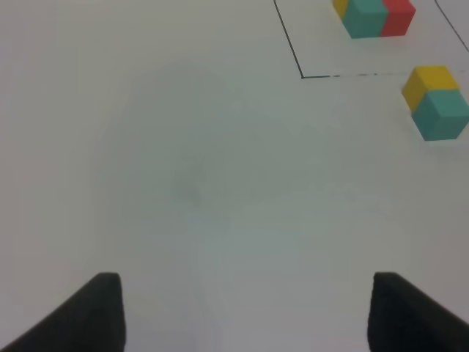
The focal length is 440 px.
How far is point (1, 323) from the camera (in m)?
0.329
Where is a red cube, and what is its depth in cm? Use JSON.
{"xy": [394, 23], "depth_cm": 57.7}
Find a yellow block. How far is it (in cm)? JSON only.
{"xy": [426, 78], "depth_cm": 48.9}
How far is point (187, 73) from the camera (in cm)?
51.5
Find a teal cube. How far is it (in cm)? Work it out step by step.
Position in the image: (440, 117)
Opposite edges: (439, 91), (442, 139)
Size in pixels = √((442 − 439)² + (139 − 91)²) = 48 px
Real size ≈ 5.1 cm
Depth = focal length × real size ÷ size in pixels = 440 × 5.1 ÷ 48 = 46.8 cm
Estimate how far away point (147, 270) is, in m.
0.365
